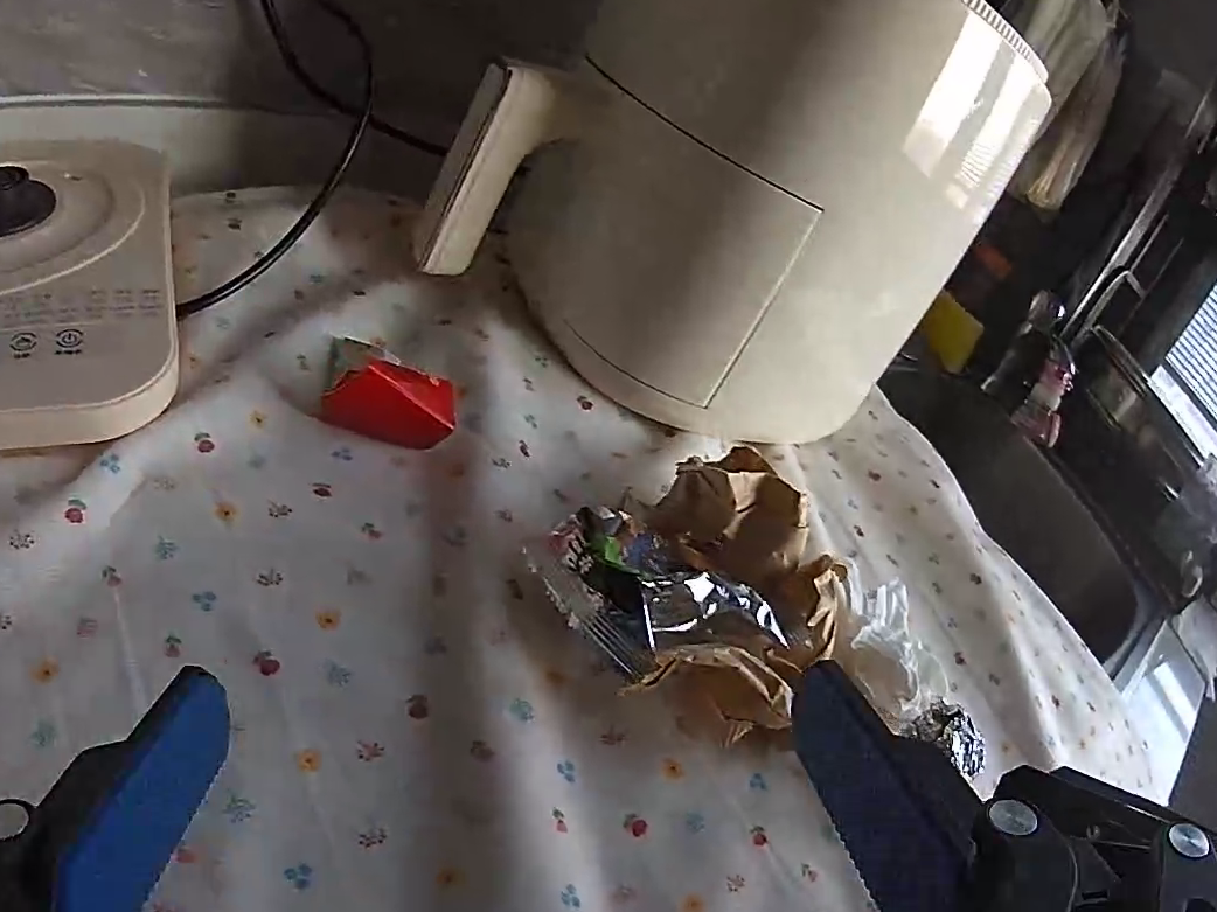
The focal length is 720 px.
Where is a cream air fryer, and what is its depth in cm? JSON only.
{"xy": [752, 190], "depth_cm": 25.5}
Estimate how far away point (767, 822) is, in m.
0.209
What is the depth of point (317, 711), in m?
0.191
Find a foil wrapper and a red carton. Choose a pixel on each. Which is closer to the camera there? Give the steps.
Foil wrapper: pixel (647, 605), depth ~ 21.7 cm
Red carton: pixel (389, 399), depth ~ 25.7 cm
Compare the depths: 21.7 < 25.7
Answer: foil wrapper
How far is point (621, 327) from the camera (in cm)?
31.3
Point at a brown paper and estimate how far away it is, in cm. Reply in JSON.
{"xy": [741, 500], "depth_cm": 23.4}
